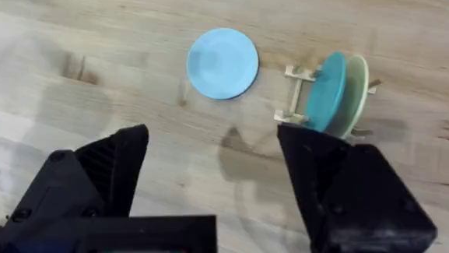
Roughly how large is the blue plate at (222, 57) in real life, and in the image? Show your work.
Real span ≈ 11.4 cm
Edges: (222, 28), (222, 99)
Span in the image = 99 − 28 = 71 px
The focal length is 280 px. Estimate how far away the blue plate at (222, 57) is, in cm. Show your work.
Distance = focal length × real span / span in the image = 280 × 11.4 / 71 = 45.0 cm
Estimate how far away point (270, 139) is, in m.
0.432
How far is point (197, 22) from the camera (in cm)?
47.3
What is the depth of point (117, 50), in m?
0.498
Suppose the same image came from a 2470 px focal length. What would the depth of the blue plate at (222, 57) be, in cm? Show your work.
Distance = focal length × real span / span in the image = 2470 × 11.4 / 71 = 396.6 cm
